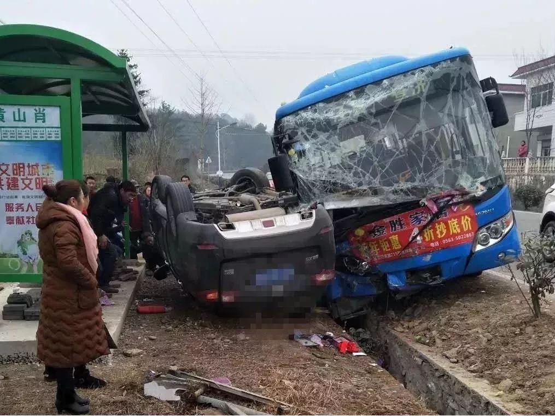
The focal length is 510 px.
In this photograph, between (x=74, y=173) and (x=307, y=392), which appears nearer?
(x=307, y=392)

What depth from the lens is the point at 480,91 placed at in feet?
19.6

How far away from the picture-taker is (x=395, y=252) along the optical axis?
19.2 feet

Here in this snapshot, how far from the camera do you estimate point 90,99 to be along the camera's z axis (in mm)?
7767

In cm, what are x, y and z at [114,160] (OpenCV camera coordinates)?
(-755, -221, 2350)

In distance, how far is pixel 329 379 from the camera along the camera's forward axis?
437 centimetres

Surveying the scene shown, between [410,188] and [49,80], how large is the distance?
5018 millimetres

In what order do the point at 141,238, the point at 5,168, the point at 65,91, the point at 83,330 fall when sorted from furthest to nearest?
the point at 141,238 → the point at 65,91 → the point at 5,168 → the point at 83,330

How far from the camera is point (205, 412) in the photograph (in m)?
3.57

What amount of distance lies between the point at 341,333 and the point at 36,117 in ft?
13.2

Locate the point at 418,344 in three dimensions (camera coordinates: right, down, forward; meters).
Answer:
(1.57, 1.51, 5.62)

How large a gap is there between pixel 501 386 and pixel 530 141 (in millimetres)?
32295

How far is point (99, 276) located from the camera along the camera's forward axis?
20.9 feet

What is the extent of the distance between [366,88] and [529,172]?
799 inches

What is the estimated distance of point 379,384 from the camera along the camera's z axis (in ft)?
14.6

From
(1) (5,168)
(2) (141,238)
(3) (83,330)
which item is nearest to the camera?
(3) (83,330)

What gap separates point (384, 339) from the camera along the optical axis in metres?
6.28

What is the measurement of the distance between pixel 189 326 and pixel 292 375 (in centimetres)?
192

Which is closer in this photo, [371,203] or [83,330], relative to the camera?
[83,330]

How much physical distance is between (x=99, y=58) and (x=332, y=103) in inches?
106

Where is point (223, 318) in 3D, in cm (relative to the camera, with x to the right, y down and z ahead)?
(-64, 131, 599)

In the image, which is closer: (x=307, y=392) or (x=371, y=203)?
(x=307, y=392)

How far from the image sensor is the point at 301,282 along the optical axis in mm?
5230
